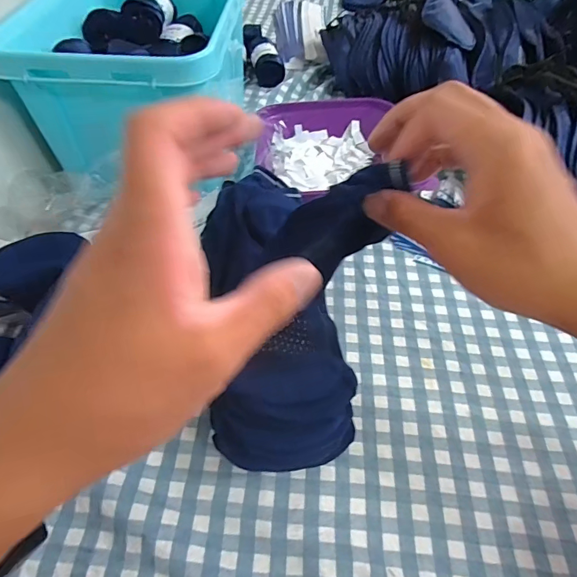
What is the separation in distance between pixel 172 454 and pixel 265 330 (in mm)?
182

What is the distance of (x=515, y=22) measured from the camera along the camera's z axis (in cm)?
54.2

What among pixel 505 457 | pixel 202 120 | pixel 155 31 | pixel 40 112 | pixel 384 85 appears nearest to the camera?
pixel 202 120

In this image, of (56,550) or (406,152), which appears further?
(56,550)

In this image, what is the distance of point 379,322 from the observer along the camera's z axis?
36.1 cm

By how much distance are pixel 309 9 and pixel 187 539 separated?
0.845 metres

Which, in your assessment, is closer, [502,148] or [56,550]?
[502,148]

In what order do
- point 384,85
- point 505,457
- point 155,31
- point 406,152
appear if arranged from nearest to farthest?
1. point 406,152
2. point 505,457
3. point 155,31
4. point 384,85

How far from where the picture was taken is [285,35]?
28.01 inches

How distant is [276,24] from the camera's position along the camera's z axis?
0.739m

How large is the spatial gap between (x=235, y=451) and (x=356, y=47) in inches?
21.31

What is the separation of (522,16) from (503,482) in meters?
0.592

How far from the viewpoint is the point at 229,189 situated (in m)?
0.319

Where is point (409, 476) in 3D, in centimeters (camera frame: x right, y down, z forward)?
(8.4, 13.1, 28.3)

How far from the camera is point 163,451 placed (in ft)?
0.956

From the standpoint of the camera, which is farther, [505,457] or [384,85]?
[384,85]

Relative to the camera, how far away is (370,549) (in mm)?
254

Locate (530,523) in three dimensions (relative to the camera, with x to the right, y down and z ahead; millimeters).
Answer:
(157, 153, 266)

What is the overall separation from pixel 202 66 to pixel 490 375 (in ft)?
1.138

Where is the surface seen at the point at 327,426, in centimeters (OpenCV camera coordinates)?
(2.5, 8.7, 25.9)

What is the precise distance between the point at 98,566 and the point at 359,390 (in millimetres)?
207

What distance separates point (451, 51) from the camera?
504mm

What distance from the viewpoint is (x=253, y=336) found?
0.154 metres
